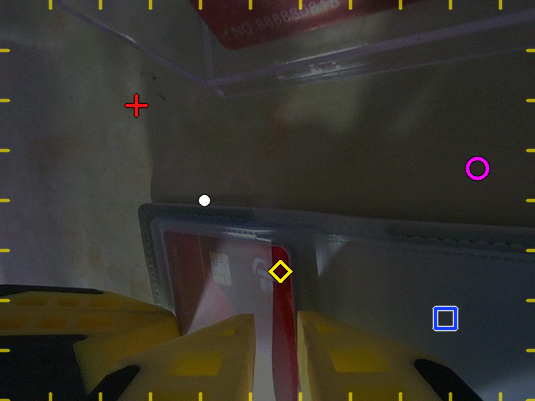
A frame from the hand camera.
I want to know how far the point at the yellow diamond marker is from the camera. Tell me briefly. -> 0.092 metres.
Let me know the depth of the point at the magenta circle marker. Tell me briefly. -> Close to 0.068 metres.
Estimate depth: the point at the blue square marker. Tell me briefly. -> Looks like 0.079 metres.
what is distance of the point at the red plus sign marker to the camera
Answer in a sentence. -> I'd say 0.127 metres.
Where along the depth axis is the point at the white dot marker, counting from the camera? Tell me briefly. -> Somewhere near 0.119 metres.
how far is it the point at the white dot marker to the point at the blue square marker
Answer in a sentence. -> I get 0.083 metres.
